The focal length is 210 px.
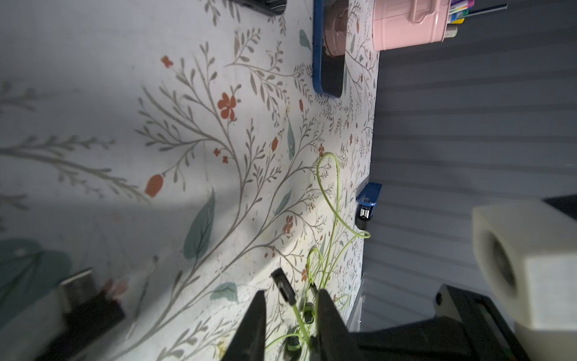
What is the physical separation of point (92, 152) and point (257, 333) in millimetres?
76

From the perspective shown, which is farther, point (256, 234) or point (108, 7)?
point (256, 234)

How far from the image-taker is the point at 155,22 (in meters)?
0.077

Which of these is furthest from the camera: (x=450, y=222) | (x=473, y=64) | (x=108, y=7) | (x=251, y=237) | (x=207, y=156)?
(x=450, y=222)

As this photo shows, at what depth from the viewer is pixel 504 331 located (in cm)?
10.6

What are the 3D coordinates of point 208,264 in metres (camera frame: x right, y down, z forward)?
(-0.042, 0.041, 0.110)

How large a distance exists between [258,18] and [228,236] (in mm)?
120

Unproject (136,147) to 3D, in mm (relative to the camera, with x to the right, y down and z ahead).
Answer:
(-54, -11, 76)

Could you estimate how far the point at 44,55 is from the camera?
55 mm

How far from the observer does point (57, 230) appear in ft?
0.198

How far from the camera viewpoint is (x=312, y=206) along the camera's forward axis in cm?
22.4

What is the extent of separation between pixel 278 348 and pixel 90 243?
0.594 feet

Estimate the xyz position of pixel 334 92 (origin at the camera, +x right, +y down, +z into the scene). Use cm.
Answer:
(5.0, -8.8, 22.5)

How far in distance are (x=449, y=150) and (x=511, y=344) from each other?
1.598 ft

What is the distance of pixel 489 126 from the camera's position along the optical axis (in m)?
0.447

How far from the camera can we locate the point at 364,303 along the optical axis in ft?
2.140

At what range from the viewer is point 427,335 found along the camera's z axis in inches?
4.11

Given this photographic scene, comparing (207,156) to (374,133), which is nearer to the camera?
(207,156)

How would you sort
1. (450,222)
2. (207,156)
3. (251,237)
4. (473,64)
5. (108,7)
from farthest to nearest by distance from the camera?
(450,222), (473,64), (251,237), (207,156), (108,7)

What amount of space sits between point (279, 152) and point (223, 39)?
0.247ft

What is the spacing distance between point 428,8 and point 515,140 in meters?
0.321

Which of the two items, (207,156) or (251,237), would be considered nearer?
(207,156)

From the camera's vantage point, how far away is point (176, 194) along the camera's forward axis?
90 millimetres
